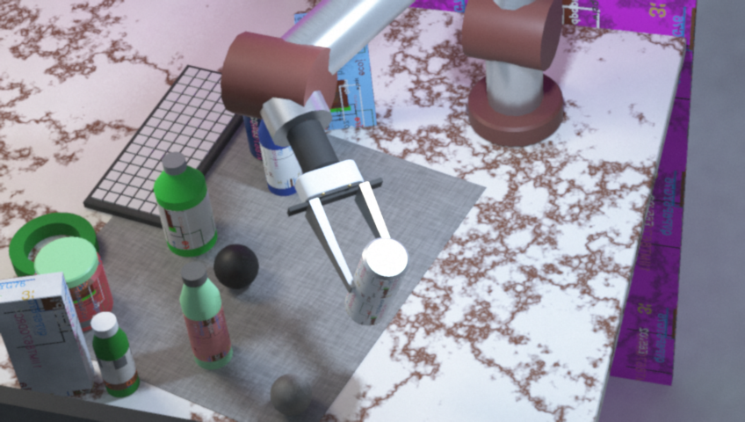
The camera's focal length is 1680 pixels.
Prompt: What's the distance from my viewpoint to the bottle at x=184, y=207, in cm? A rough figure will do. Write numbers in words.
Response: two hundred fifteen centimetres

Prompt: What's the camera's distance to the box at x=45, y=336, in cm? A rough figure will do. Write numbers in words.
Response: one hundred ninety-eight centimetres

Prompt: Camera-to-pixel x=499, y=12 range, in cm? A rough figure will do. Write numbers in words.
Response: two hundred nineteen centimetres

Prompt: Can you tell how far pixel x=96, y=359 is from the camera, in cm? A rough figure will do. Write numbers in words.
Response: two hundred ten centimetres

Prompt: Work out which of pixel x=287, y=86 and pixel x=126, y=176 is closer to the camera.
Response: pixel x=287, y=86

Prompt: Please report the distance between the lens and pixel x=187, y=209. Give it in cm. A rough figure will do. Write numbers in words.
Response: two hundred fifteen centimetres

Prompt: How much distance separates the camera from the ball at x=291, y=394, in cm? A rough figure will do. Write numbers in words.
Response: one hundred ninety-eight centimetres

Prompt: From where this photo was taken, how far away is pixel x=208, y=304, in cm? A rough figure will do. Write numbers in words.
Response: two hundred centimetres

